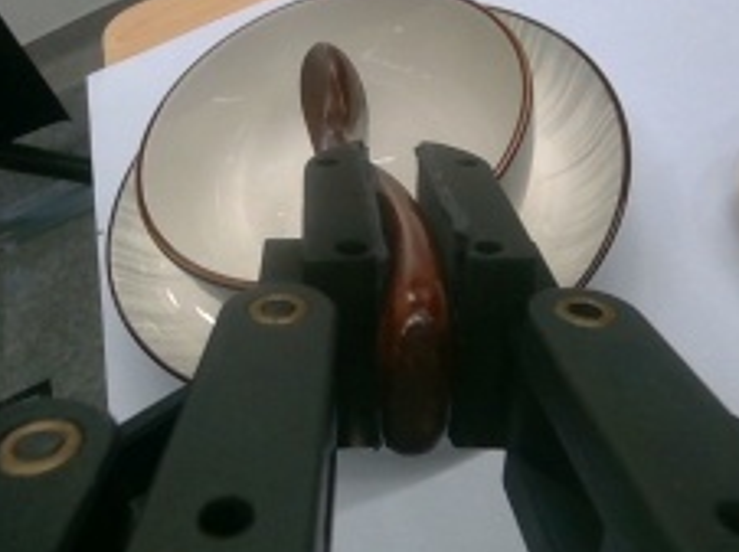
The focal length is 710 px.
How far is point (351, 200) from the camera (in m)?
0.098
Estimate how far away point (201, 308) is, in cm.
23.2
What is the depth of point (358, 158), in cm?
11.4
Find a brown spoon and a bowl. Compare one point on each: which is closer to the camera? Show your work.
Brown spoon: pixel (413, 328), depth ≈ 8.5 cm
Bowl: pixel (433, 50), depth ≈ 22.4 cm
Compare the depths: 8.5 < 22.4
Closer to the camera: brown spoon
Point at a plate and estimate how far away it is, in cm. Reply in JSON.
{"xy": [570, 207], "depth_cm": 22.4}
